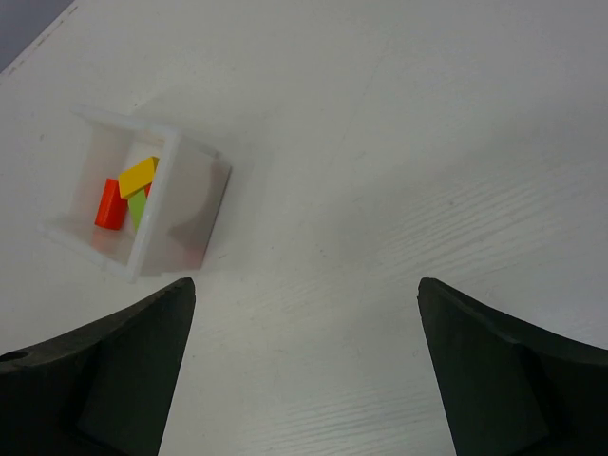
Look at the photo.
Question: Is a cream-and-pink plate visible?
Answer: No.

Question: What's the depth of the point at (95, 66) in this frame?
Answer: 41.0 cm.

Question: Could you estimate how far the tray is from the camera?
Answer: 29.5 cm.

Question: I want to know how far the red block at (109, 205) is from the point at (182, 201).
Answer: 12.2 cm.

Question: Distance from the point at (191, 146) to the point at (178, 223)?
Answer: 6.2 cm.

